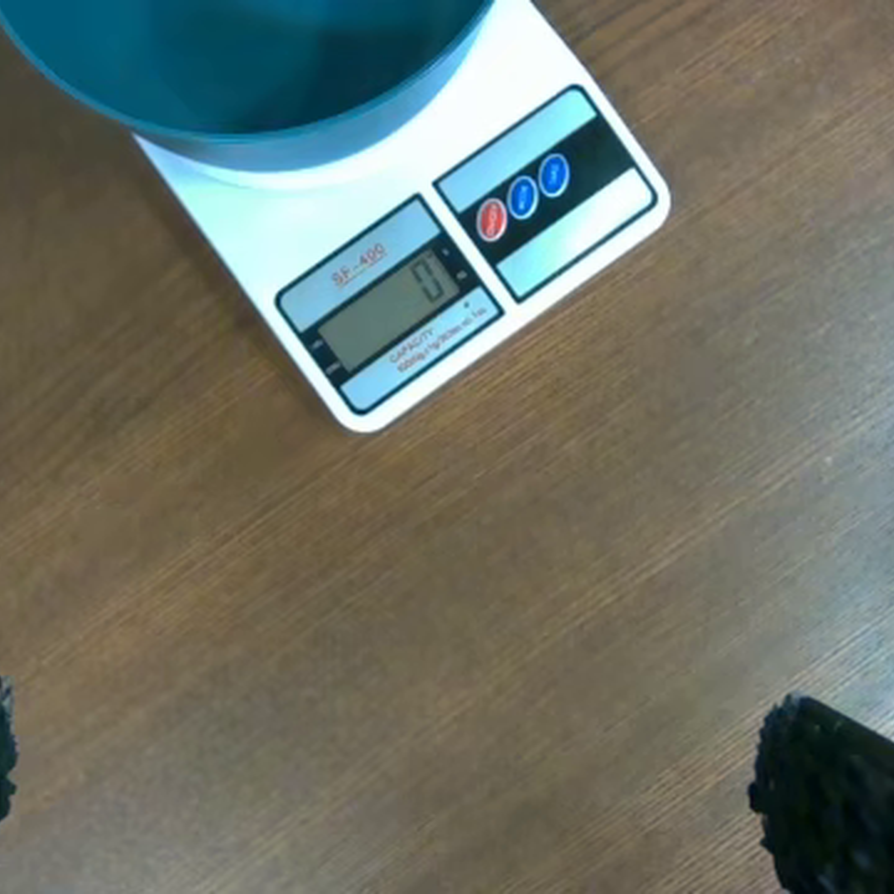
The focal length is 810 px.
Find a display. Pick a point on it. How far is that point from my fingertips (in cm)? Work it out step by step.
Where the fingertips would meet: at (391, 734), depth ≈ 9.5 cm
Display: at (410, 294), depth ≈ 30.1 cm
Forward = object depth - fingertip depth = 30.1 - 9.5 = 20.6 cm
Right of the fingertips ≈ 0.5 cm
Down from the fingertips ≈ -9.1 cm
Straight-line distance = √(forward² + right² + down²) = √(20.6² + 0.5² + (-9.1)²) = 22.5 cm
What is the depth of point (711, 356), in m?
0.313
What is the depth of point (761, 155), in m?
0.320
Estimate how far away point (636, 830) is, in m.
0.298
